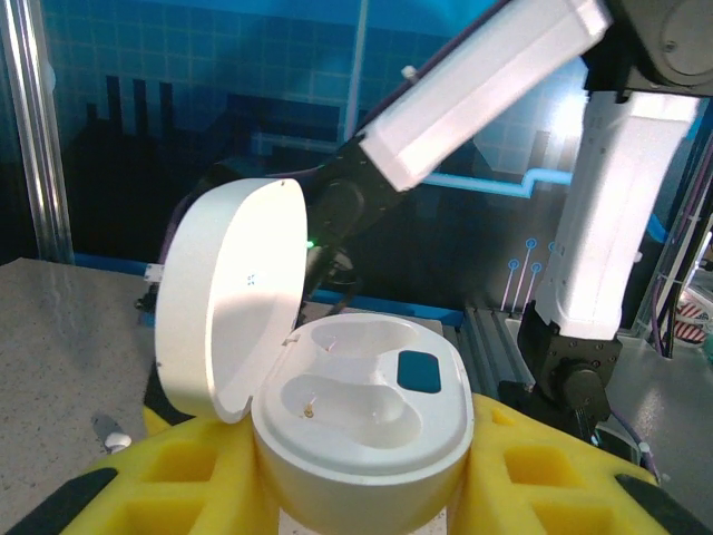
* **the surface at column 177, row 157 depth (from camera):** 70.0 centimetres
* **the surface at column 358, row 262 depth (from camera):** 73.0 centimetres
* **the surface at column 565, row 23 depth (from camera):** 27.9 centimetres
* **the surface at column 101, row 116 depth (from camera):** 68.8 centimetres
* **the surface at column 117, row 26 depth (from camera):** 63.9 centimetres
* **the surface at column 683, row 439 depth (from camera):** 48.7 centimetres
